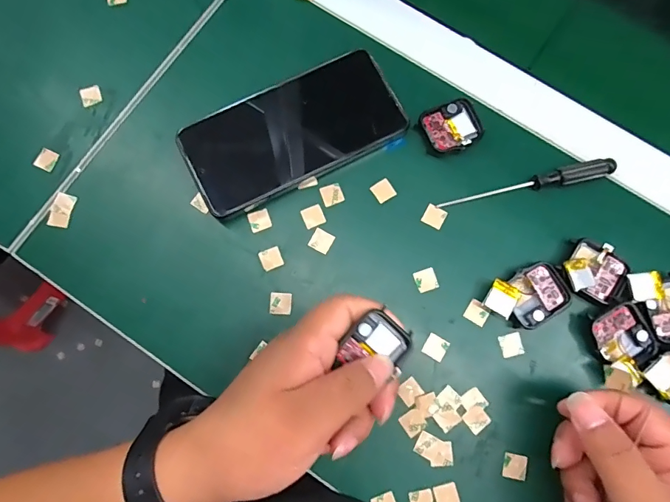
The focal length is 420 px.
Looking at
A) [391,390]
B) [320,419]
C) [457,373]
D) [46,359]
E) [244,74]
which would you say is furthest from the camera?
[46,359]

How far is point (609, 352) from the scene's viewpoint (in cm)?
28.8

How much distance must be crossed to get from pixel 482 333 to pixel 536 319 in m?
0.037

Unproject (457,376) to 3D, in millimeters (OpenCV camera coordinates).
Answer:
(86, 88, 295)

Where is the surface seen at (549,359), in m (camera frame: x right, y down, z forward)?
(0.150, 0.076, 0.295)

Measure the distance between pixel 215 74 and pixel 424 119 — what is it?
17.0cm

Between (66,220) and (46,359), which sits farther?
(46,359)

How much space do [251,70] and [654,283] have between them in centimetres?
33.8

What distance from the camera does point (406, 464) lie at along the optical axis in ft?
0.936

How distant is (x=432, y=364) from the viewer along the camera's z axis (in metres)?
0.296

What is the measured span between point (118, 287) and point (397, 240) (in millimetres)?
207

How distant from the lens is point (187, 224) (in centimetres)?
31.2

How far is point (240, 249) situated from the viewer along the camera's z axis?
31.2cm

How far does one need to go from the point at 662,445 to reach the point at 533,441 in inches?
2.96

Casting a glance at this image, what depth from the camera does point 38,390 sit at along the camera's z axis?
0.958 meters

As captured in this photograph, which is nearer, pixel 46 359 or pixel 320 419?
pixel 320 419

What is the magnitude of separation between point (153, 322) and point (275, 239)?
0.346 feet

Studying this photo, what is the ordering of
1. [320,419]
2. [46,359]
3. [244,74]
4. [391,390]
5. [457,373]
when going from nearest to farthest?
[320,419] < [391,390] < [457,373] < [244,74] < [46,359]

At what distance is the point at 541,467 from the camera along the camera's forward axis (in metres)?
0.284

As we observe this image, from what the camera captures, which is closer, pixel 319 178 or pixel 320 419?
pixel 320 419

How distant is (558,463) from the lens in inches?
9.88

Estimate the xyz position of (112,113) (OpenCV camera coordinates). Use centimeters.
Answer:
(-17.5, -10.8, 33.1)

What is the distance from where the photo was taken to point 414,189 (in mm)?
319
